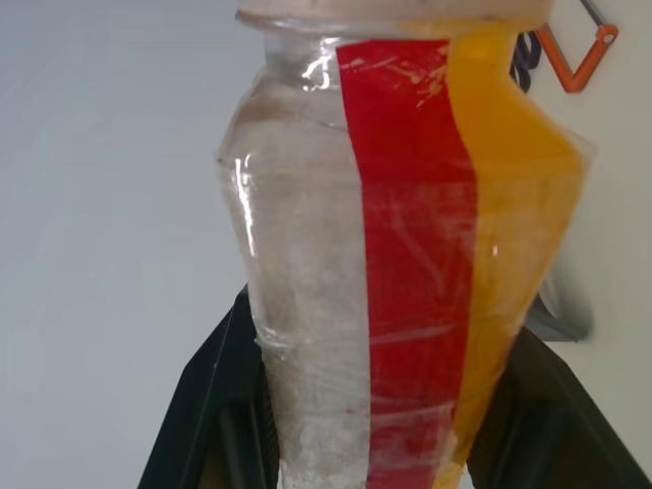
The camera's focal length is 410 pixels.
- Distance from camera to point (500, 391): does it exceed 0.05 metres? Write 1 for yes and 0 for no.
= 1
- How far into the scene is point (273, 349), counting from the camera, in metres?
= 0.064
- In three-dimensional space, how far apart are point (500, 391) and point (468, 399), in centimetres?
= 0.5
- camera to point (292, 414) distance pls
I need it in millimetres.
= 67
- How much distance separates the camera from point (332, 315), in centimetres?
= 6.1
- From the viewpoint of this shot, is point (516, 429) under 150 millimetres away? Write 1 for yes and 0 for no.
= 1
